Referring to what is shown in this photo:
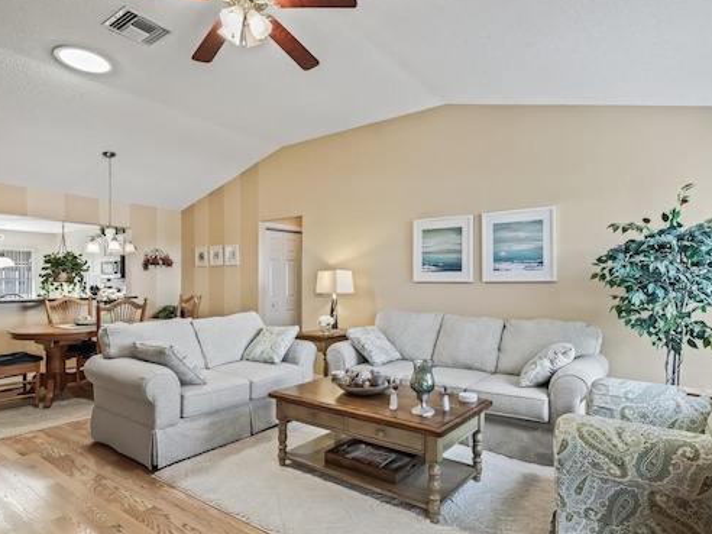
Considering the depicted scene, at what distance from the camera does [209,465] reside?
2787mm

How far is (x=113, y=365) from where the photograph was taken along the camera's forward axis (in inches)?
120

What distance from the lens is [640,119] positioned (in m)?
3.43

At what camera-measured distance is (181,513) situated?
224cm

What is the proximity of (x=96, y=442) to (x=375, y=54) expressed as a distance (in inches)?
145

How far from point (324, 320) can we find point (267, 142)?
2532mm

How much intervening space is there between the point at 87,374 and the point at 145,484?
1088 millimetres

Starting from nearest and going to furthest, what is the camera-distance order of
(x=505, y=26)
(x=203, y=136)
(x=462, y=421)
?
(x=462, y=421)
(x=505, y=26)
(x=203, y=136)

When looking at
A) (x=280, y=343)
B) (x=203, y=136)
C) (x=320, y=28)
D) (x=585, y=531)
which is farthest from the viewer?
(x=203, y=136)

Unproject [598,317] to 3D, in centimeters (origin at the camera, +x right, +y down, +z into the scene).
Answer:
(207, 44, 353)

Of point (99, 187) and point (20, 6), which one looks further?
point (99, 187)

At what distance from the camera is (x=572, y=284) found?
366cm

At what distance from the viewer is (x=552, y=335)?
3.39 m

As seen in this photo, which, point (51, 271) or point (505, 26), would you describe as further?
point (51, 271)

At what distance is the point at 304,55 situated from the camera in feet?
8.85

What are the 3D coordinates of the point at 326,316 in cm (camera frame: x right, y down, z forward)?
(-35, 61, 516)

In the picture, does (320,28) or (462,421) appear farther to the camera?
(320,28)

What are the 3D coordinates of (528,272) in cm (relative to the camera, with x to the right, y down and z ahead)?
(160, 6, 387)

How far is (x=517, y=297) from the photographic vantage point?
3935 millimetres

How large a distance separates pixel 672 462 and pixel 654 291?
157cm

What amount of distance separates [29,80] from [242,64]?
185cm

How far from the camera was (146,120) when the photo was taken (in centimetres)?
475

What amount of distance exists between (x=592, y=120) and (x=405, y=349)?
2.60 metres
